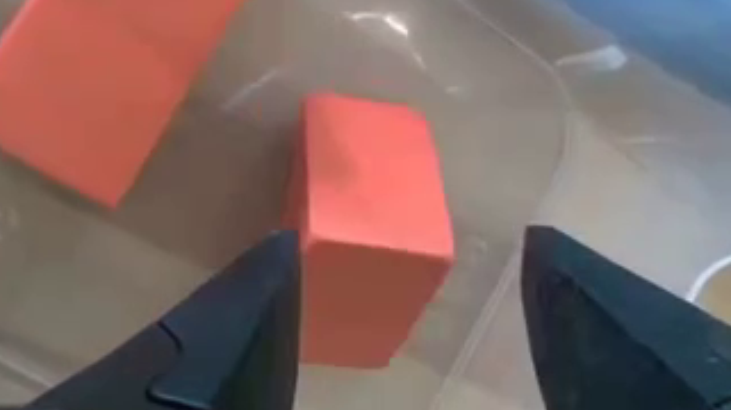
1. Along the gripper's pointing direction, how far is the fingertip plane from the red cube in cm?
2.7
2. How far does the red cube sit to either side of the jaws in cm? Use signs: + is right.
-0.7
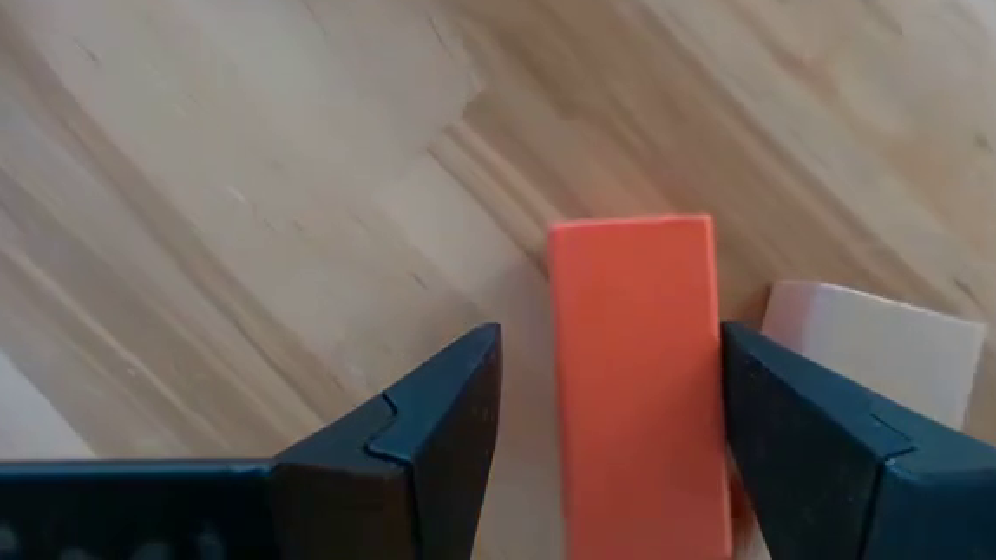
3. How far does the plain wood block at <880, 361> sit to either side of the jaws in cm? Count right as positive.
5.2
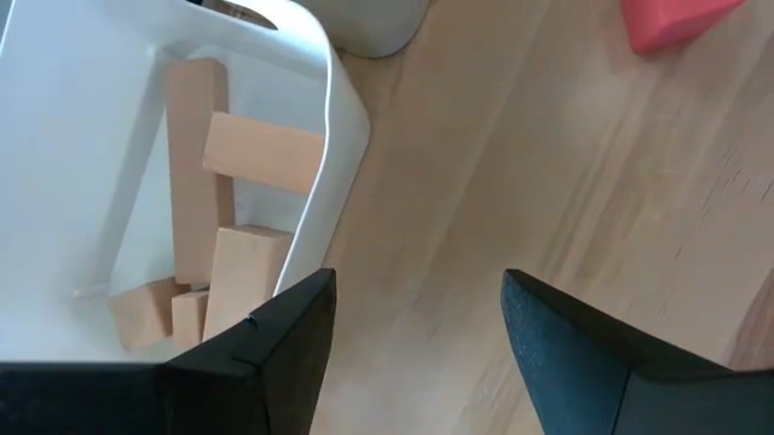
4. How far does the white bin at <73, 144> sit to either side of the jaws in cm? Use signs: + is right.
-17.1
